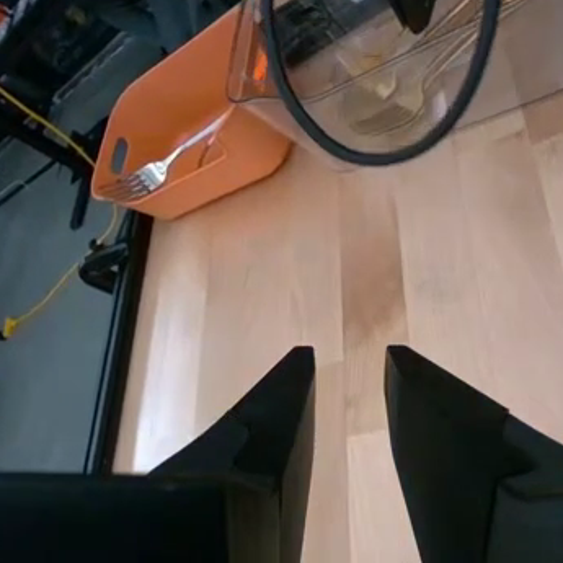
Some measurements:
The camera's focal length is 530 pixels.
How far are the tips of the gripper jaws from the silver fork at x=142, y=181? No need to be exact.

~45 centimeters.

